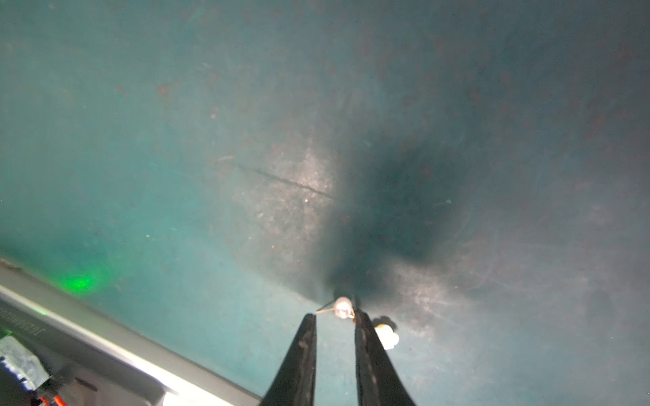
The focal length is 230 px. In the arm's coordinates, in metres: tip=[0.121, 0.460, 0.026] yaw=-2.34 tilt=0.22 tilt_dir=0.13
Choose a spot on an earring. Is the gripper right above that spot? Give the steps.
Earring: pixel (343, 308)
Where the gripper would land: (332, 314)
Error right in the image: about 0.004 m
Error up in the image: about 0.004 m
Image right, in the arm's axes = (cos(yaw), sin(yaw)) = (cos(-2.34), sin(-2.34)) = (-0.696, -0.718)
Image up, in the arm's axes = (-sin(yaw), cos(yaw)) = (0.718, -0.696)
Move = error right * image right + error up * image up = 0.004 * (-0.696, -0.718) + 0.004 * (0.718, -0.696) = (0.000, -0.006) m
Goal = tip + move = (0.121, 0.460) + (0.000, -0.006) = (0.121, 0.454) m
Distance to move = sqrt(0.000^2 + (-0.006)^2) = 0.006 m
Lined up (within 0.02 m)? 0.006 < 0.02, so yes
